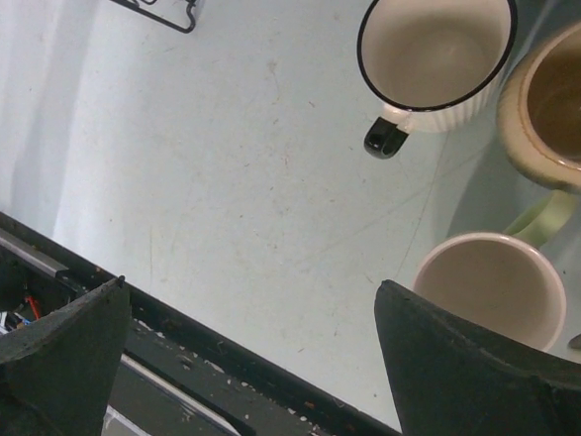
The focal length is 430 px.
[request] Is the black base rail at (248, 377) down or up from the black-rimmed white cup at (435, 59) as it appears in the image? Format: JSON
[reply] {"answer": "down"}
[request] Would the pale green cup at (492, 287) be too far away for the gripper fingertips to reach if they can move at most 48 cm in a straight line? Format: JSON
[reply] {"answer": false}
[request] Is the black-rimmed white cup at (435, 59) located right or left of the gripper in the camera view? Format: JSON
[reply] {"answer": "right"}
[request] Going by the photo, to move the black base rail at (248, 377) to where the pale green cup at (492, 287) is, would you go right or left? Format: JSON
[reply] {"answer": "right"}
